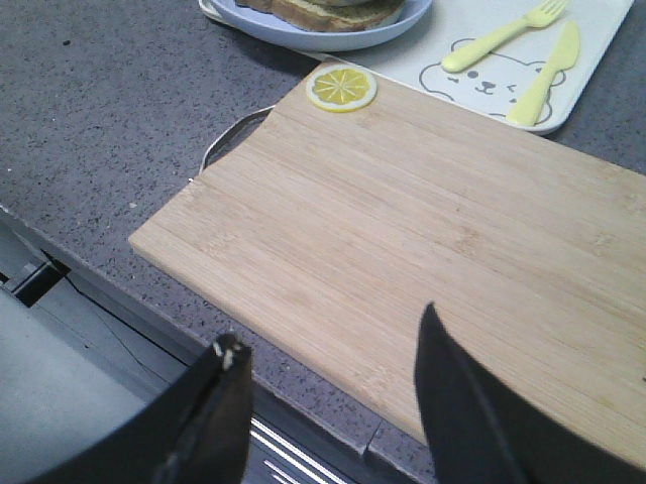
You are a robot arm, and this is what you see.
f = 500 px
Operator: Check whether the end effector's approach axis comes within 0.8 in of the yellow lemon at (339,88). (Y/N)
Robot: N.
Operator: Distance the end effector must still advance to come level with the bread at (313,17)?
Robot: 38.5 cm.
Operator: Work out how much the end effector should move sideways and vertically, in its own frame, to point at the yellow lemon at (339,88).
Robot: Right 1.1 cm, up 3.7 cm.
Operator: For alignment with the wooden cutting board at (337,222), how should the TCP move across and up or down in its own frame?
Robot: Right 0.7 cm, down 4.1 cm.
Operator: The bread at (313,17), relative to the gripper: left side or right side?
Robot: Left.
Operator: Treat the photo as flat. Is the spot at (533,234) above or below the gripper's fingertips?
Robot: Above.
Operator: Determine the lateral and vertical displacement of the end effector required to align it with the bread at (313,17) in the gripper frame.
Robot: Left 1.2 cm, up 9.2 cm.
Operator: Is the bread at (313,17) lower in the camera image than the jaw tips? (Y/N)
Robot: N.
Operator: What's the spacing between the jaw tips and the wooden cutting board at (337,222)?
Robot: 22.0 cm.
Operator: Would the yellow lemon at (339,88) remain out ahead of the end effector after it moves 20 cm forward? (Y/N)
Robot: Y.
